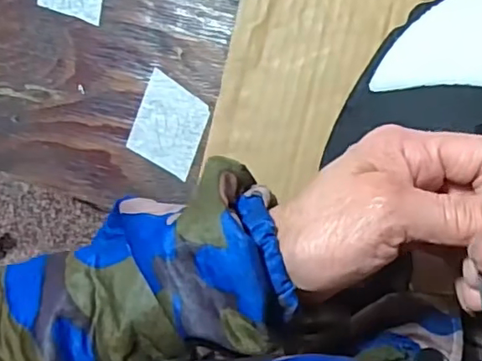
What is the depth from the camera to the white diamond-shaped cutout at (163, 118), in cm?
41.1
